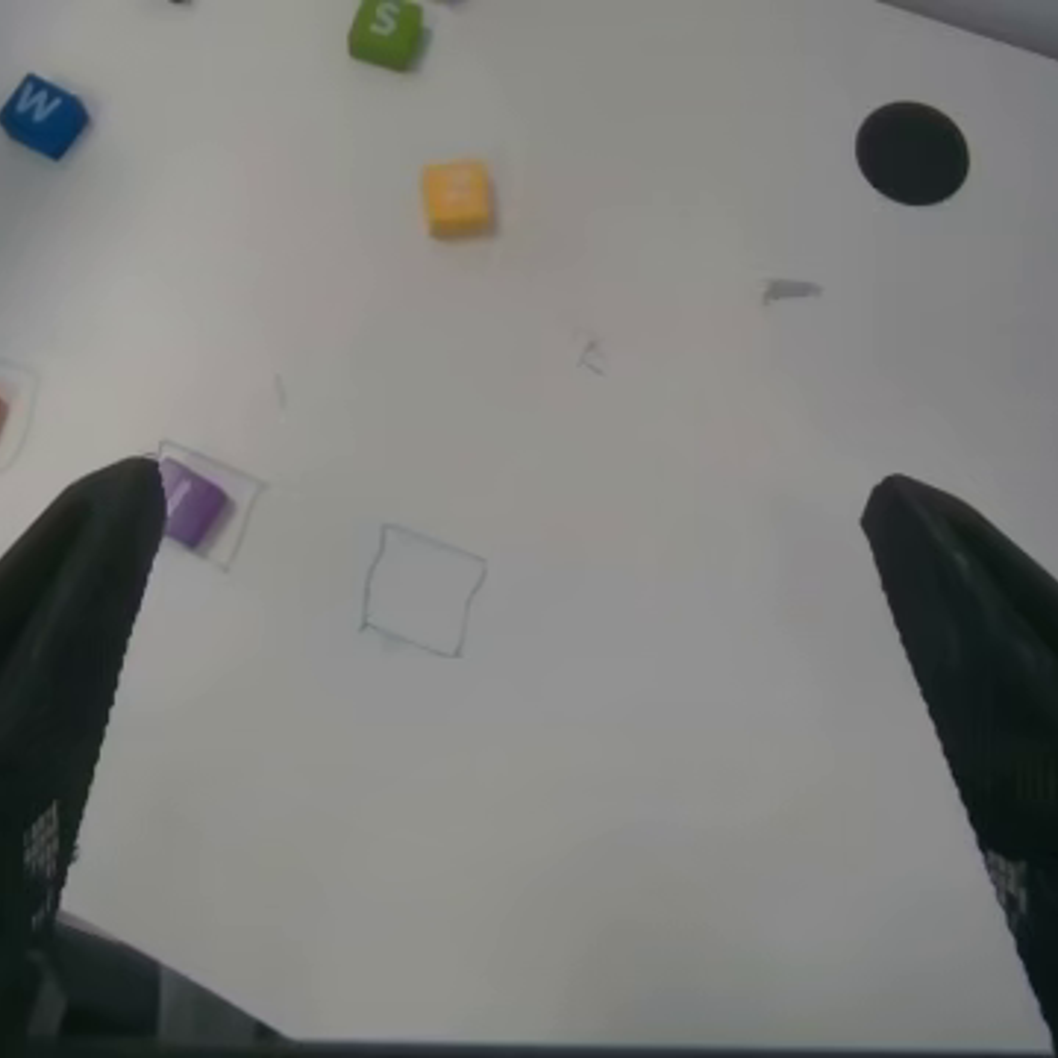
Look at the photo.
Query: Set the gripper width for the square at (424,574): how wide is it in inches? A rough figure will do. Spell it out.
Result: Two inches.
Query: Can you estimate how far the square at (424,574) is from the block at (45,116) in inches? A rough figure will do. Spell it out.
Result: Eleven inches.
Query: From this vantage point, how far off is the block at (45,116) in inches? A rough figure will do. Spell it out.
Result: Eighteen inches.
